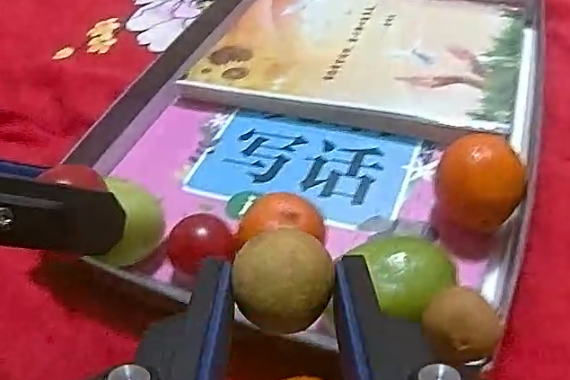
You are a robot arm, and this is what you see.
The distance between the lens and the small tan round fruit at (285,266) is 0.112 meters.
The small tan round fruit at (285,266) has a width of 0.021 meters.
